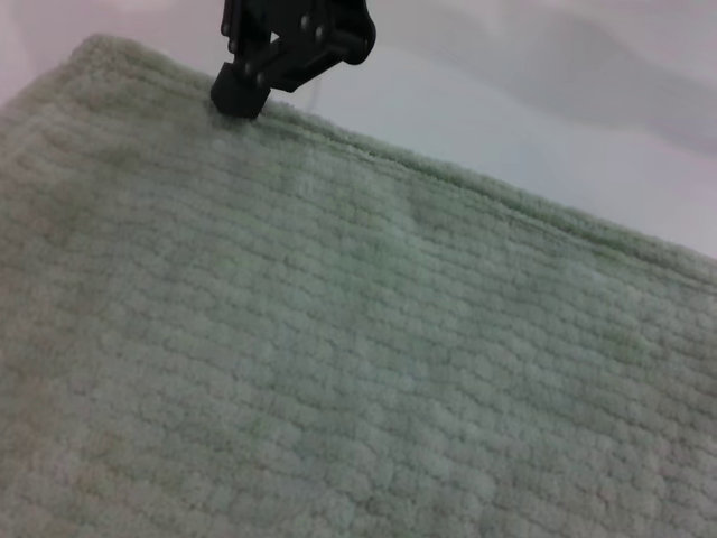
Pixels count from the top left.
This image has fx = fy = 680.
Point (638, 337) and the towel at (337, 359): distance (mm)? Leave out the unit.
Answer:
127
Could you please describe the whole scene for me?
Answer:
A greyish-green, ribbed cloth with a hemmed edge fills most of the view. It lies spread out on a pale, smooth surface with soft shadows. At the top, a black gripper is at the cloth's edge, near one corner.
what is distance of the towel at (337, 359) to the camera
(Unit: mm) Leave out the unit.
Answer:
248
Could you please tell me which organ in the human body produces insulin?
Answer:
The pancreas
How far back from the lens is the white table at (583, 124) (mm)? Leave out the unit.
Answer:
386
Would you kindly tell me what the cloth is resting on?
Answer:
The cloth is lying on a smooth, whitish surface.
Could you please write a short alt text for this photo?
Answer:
A black gripper reaches the edge of a soft, textured cloth on a pale surface.
